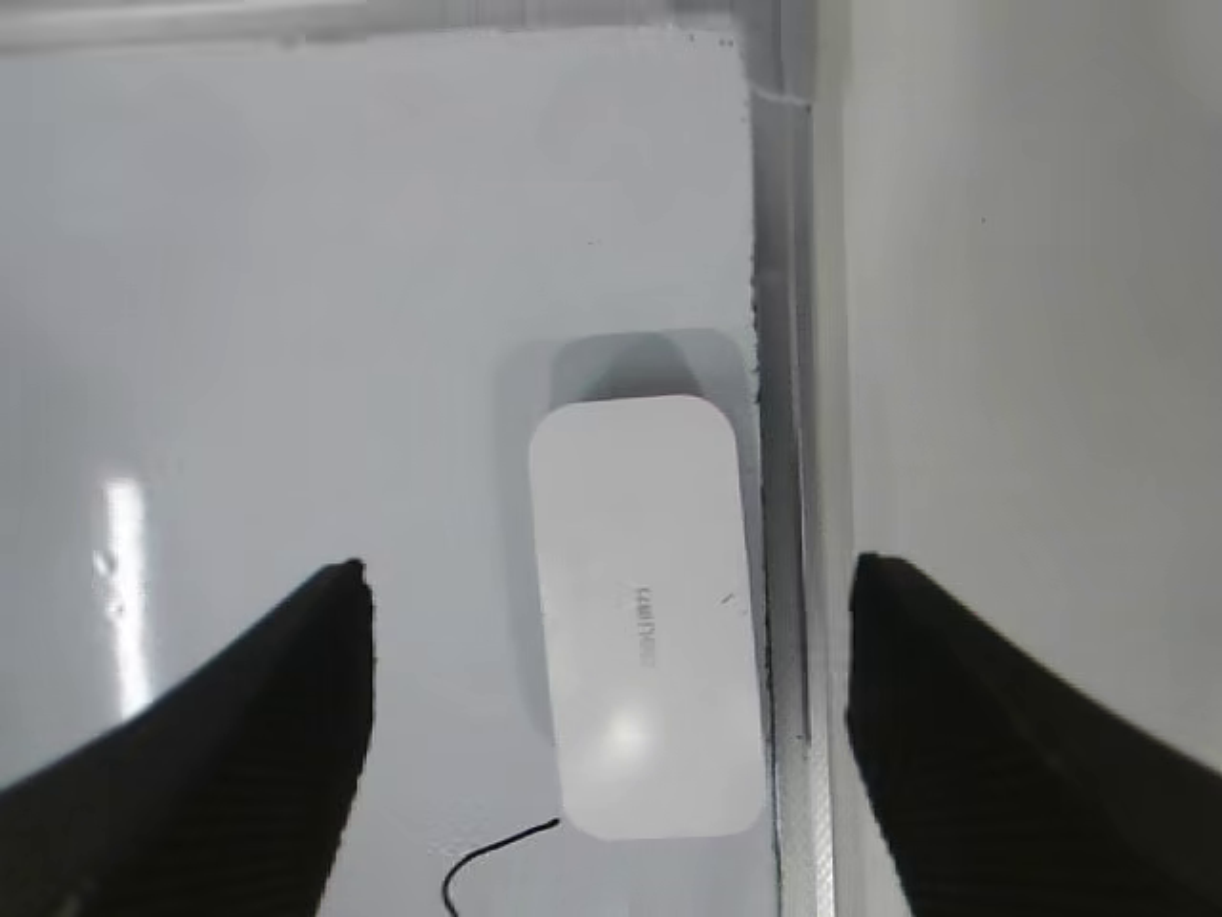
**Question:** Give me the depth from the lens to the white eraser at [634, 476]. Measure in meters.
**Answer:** 0.272 m

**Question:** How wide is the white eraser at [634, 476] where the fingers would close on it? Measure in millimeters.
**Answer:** 60 mm

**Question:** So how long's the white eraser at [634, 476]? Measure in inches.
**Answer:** 5.2 in

